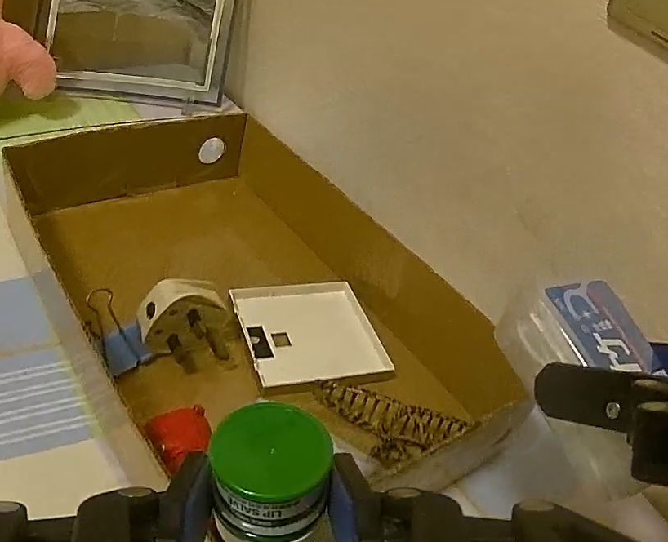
(1) Between the spot at pixel (416,397) and the spot at pixel (337,99), which is at greater depth? Use a full sentence.
Solution: Comparing how far the spot at pixel (416,397) and the spot at pixel (337,99) are from the camera, the farther is the spot at pixel (337,99).
(2) What distance separates the spot at pixel (101,120) from the camera? Use a full sentence.
Solution: Relative to the camera, the spot at pixel (101,120) sits at a depth of 57.6 centimeters.
(3) what is distance of the spot at pixel (572,264) to the camera
Use a full sentence.
Solution: In this image, the depth of the spot at pixel (572,264) is roughly 39.0 centimeters.
(4) Next: the spot at pixel (485,268) or the spot at pixel (64,86), which is closer to the camera? Use a full sentence.
Solution: Looking at the spot at pixel (485,268) and the spot at pixel (64,86), the camera sits closer to the spot at pixel (485,268).
(5) In this picture, how far from the camera is the spot at pixel (521,233)? Use a full sentence.
Solution: The picture puts the spot at pixel (521,233) at a depth of 42.0 centimeters.
(6) Distance, the spot at pixel (64,86) to the spot at pixel (416,397)? Use a full sentence.
Solution: The estimated distance from the spot at pixel (416,397) to the spot at pixel (64,86) is 49.6 centimeters.
